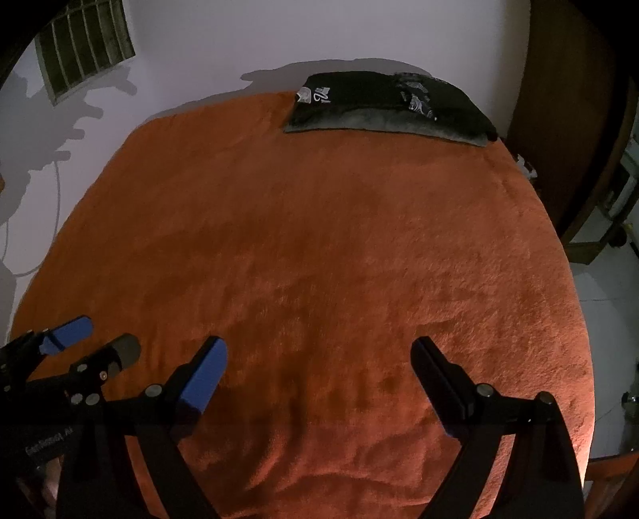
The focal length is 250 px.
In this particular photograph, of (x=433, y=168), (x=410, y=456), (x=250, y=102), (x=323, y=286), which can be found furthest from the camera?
(x=250, y=102)

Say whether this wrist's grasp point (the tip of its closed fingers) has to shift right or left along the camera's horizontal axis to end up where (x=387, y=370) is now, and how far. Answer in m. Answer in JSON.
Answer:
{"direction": "right", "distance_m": 0.068}

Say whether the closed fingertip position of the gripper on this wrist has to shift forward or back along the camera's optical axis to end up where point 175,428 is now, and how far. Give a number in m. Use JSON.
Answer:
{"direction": "back", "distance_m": 0.074}

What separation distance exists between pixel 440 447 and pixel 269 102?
2.999 feet

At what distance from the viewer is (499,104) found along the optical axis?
2.335ft

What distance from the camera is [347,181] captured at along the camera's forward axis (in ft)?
1.274

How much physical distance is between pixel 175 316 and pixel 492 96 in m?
1.355

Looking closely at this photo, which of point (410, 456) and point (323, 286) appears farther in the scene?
point (323, 286)

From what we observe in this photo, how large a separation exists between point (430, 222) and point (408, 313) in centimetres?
14.8

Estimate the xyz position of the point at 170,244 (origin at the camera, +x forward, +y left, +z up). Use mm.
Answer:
(356, 246, 40)

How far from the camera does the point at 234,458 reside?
182mm

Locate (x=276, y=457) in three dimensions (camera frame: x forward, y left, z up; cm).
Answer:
(18.2, 4.0, -18.0)

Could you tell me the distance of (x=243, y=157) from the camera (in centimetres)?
47.5

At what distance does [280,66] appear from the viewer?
767mm

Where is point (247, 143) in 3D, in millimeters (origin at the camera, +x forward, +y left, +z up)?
(511, 167, 296)

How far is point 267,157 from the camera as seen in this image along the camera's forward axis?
460 mm

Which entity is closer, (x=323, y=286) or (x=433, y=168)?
(x=323, y=286)

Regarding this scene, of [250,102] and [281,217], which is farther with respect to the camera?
[250,102]

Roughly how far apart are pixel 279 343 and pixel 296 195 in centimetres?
23.6

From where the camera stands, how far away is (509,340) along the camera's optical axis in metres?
0.217

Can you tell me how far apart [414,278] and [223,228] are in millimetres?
285

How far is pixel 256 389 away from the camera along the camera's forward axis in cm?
22.6

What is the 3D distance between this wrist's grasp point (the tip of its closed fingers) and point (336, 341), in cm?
12.6

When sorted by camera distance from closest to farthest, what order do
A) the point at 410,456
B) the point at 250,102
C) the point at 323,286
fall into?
1. the point at 410,456
2. the point at 323,286
3. the point at 250,102

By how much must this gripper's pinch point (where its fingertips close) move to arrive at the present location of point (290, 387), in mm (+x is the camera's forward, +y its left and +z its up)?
(95, 29, -82)

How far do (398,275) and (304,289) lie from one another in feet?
0.369

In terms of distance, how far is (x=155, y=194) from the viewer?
0.452 metres
